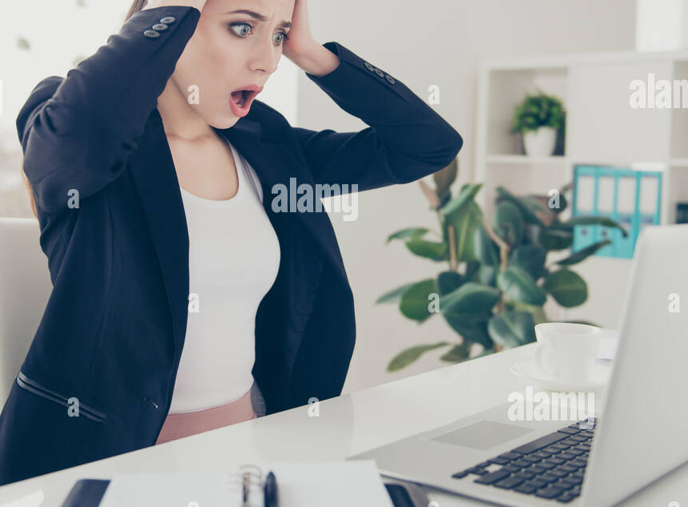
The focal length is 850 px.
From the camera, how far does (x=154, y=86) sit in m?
1.18

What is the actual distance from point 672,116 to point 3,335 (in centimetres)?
241

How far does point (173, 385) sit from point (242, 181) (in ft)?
1.31

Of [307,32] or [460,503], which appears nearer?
[460,503]

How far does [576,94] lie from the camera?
3.08m

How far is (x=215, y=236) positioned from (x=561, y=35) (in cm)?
291

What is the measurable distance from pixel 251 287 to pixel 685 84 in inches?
84.4

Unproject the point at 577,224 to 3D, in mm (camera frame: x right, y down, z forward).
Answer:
(706, -88, 2587)

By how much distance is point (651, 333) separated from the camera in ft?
2.22

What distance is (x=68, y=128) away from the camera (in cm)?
110

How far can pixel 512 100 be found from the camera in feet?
11.0

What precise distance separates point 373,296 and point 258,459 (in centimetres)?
201

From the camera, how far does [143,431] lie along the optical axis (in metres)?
1.18

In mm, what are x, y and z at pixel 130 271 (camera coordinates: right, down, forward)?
(-305, 26, 1202)

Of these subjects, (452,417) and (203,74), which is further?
(203,74)

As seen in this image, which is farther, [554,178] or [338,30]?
[554,178]

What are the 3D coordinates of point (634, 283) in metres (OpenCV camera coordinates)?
(0.21, 0.02, 0.63)

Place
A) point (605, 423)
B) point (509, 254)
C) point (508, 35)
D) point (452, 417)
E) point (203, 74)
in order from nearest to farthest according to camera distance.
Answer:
point (605, 423) < point (452, 417) < point (203, 74) < point (509, 254) < point (508, 35)

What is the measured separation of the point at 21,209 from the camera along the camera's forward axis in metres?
2.33

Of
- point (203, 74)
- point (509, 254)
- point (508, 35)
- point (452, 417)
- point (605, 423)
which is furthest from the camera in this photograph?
point (508, 35)

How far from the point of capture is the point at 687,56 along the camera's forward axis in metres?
2.82

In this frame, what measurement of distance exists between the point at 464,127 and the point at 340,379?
197 cm

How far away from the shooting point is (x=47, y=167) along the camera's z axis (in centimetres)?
113
